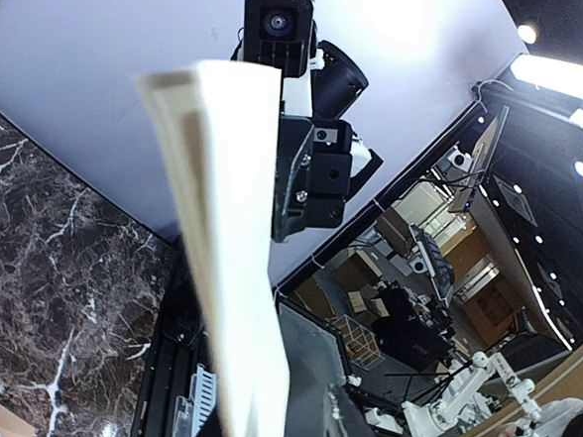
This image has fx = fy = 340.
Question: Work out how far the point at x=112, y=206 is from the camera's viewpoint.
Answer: 63.1 cm

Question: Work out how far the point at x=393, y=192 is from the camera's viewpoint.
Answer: 76.3 cm

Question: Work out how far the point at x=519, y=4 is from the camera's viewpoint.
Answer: 180.7 cm

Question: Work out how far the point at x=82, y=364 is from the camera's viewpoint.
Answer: 35.3 cm

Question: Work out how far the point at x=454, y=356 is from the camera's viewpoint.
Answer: 374.9 cm

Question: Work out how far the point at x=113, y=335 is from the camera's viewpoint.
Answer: 42.7 cm

